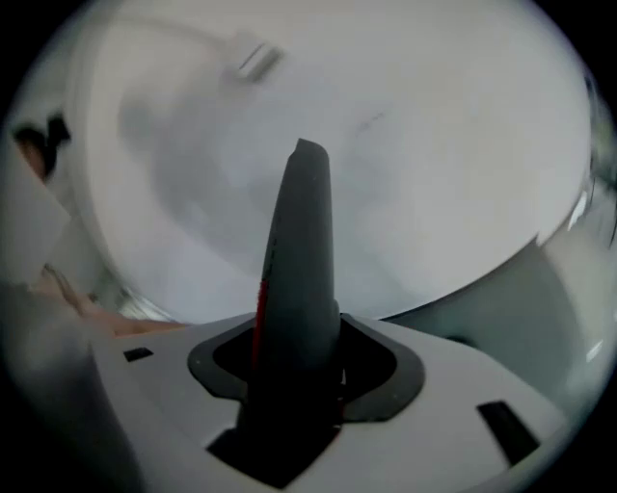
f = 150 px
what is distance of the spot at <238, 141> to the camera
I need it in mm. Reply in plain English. It's 274 mm away.
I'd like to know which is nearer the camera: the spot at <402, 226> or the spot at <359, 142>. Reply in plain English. The spot at <359, 142> is in front.
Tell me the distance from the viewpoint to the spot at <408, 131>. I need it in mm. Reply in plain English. Roughly 227 mm from the viewpoint.
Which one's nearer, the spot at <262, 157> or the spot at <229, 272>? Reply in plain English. The spot at <262, 157> is nearer the lens.
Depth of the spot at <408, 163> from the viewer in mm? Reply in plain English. Approximately 271 mm.
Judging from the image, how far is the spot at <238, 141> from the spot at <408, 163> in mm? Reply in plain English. Somewhere around 392 mm.
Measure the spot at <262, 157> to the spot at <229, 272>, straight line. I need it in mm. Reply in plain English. They're about 545 mm apart.
